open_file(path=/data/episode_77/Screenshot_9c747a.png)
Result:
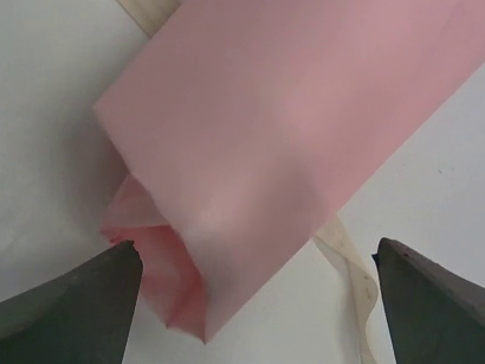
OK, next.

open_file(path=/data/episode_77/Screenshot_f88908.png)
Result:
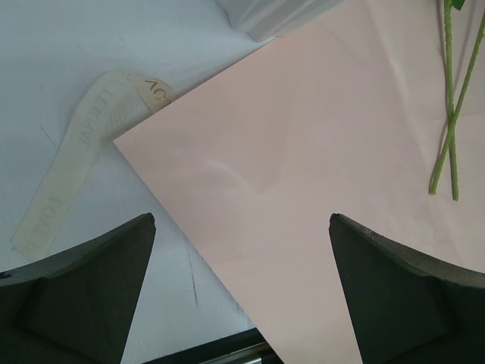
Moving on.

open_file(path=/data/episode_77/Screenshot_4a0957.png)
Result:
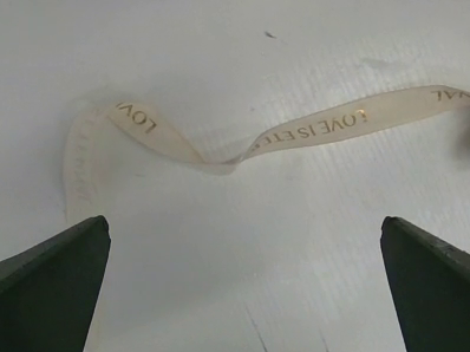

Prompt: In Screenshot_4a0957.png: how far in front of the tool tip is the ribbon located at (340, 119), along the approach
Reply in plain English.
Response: Around 14.8 centimeters forward.

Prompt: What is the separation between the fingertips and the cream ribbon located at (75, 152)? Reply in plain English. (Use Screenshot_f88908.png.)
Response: Around 15.7 centimeters, I'd say.

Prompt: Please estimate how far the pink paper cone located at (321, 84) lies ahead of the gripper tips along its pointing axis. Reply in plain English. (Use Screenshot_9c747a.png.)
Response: 5.6 centimeters from the fingertips.

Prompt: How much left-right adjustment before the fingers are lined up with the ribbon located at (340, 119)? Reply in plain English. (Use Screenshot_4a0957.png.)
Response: 6.4 centimeters to the right.

